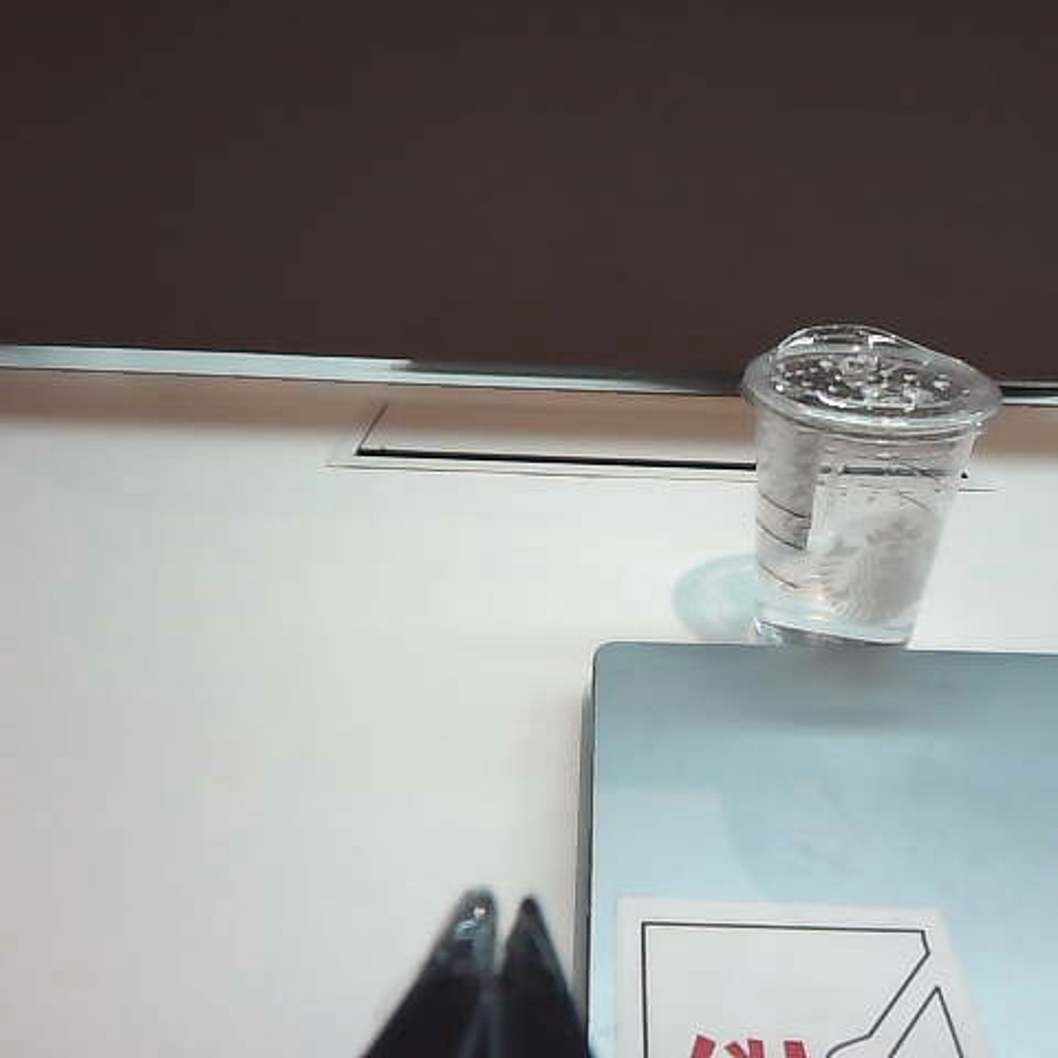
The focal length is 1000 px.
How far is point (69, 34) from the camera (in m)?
0.596
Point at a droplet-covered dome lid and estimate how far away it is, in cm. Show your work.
Location: (838, 375)
Edges: (751, 368), (997, 390)
Size in the image = sqrt((997 - 751)^2 + (390 - 368)^2) = 247 px
True size: about 9.0 cm
Distance from the camera = focal length * true size / size in the image = 1000 * 9.0 / 247 = 36.4 cm
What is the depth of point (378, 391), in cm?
71.0
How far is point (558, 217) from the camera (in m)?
0.649
